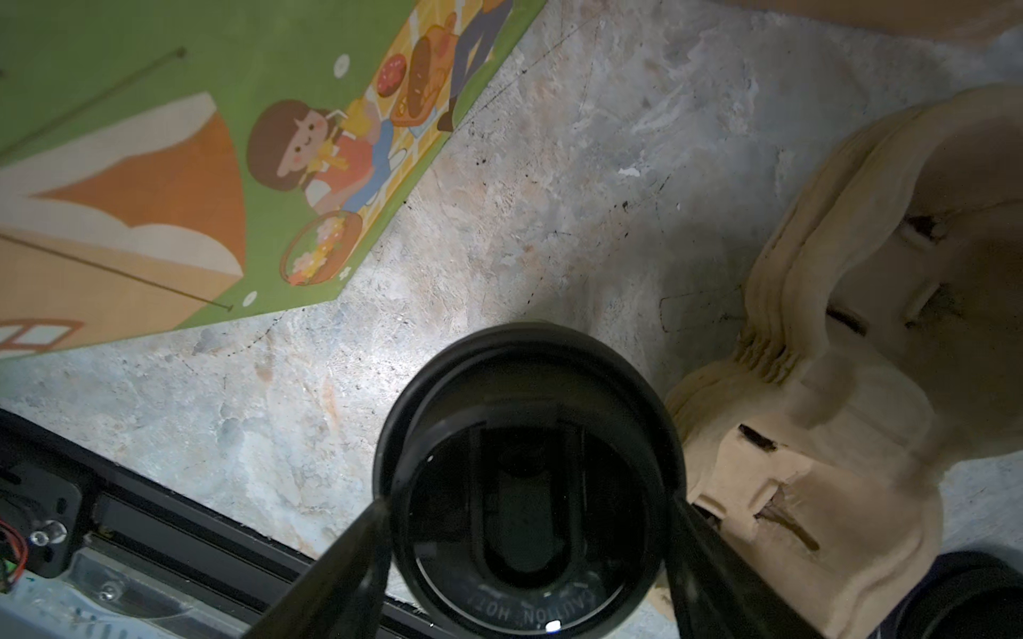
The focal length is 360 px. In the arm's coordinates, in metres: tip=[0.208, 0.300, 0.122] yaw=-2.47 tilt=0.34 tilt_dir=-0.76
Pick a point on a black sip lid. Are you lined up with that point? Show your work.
Black sip lid: pixel (526, 475)
Where the gripper would land: (522, 520)
Gap right in the image ≈ 0.002 m
Gap up in the image ≈ 0.017 m
Image right, in the arm's axes = (cos(yaw), sin(yaw)) = (cos(-2.47), sin(-2.47)) = (-0.783, -0.622)
Image up, in the arm's axes = (-sin(yaw), cos(yaw)) = (0.622, -0.783)
Move = gap right × image right + gap up × image up = 0.002 × (-0.783, -0.622) + 0.017 × (0.622, -0.783) = (0.009, -0.015) m
Target = tip + move = (0.208, 0.300) + (0.009, -0.015) = (0.217, 0.285) m
Distance to move = √(0.009² + (-0.015)²) = 0.017 m
Lined up (within 0.02 m)? 0.017 < 0.02, so yes
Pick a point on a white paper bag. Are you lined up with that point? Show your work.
White paper bag: pixel (139, 165)
Where the gripper would land: (522, 520)
Gap right in the image ≈ -0.083 m
Gap up in the image ≈ 0.082 m
Image right, in the arm's axes = (cos(yaw), sin(yaw)) = (cos(-2.47), sin(-2.47)) = (-0.783, -0.622)
Image up, in the arm's axes = (-sin(yaw), cos(yaw)) = (0.622, -0.783)
Move = gap right × image right + gap up × image up = -0.083 × (-0.783, -0.622) + 0.082 × (0.622, -0.783) = (0.116, -0.013) m
Target = tip + move = (0.208, 0.300) + (0.116, -0.013) = (0.324, 0.287) m
Distance to move = √(0.116² + (-0.013)²) = 0.117 m
Lined up (within 0.02 m)? 0.117 ≥ 0.02, so no
